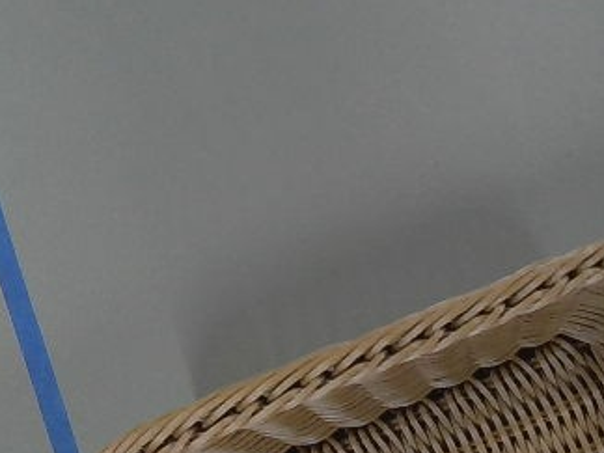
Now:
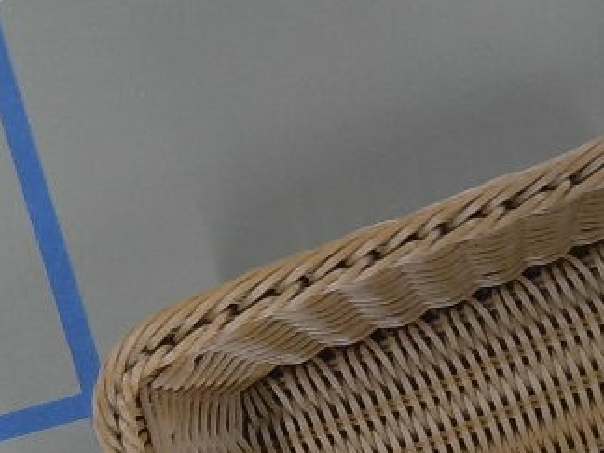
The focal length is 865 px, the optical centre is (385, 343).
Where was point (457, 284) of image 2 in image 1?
[412, 388]
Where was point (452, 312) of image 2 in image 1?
[407, 412]
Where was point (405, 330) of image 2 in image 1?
[365, 429]
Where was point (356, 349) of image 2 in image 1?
[320, 448]
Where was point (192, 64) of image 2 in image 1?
[164, 184]
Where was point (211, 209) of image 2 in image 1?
[184, 318]
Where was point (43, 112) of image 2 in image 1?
[27, 232]
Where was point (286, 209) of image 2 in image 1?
[253, 316]
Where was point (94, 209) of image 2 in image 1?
[74, 321]
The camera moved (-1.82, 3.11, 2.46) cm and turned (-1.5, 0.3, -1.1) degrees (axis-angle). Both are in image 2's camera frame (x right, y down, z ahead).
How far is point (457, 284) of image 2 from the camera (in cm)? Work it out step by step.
In image 1: (412, 388)
Lens distortion: small
Corrected for the turn = (412, 388) rotated by (1.5, -0.3, 1.1) degrees = (407, 366)
Disparity in y = 366 - 284 = 82 px
Pixels from centre = 366 - 343 = 23 px
Depth = (focal length · move down - pixels from centre · move ahead) / disparity = (865 · 3.11 - 23 · 2.46) / 82 = (2690.15 - 56.58) / 82 = 2633.57 / 82 = 32.1 cm
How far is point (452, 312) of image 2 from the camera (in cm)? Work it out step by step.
In image 1: (407, 412)
Lens distortion: small
Corrected for the turn = (407, 412) rotated by (1.5, -0.3, 1.1) degrees = (401, 390)
Disparity in y = 390 - 312 = 78 px
Pixels from centre = 390 - 343 = 47 px
Depth = (focal length · move down - pixels from centre · move ahead) / disparity = (865 · 3.11 - 47 · 2.46) / 78 = (2690.15 - 115.62) / 78 = 2574.53 / 78 = 33.0 cm
